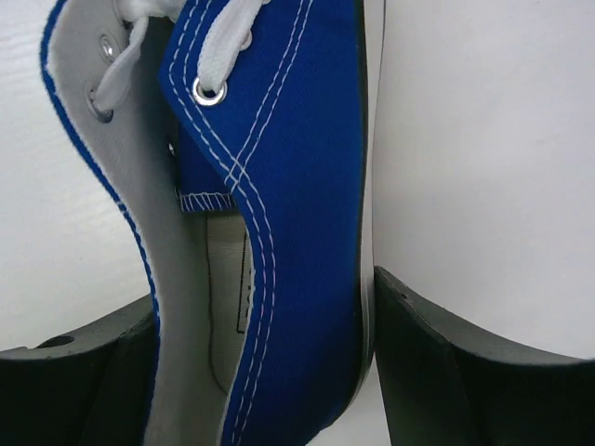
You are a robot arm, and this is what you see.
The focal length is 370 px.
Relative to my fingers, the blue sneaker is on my left.
